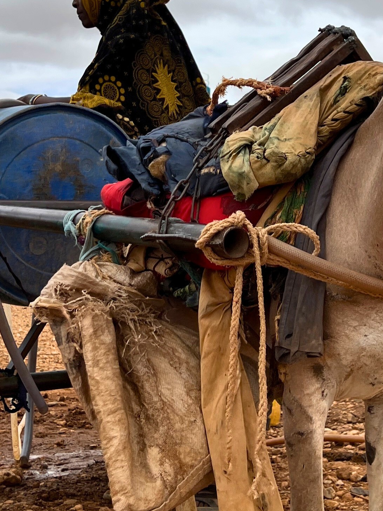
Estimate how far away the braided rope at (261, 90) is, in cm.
273.6
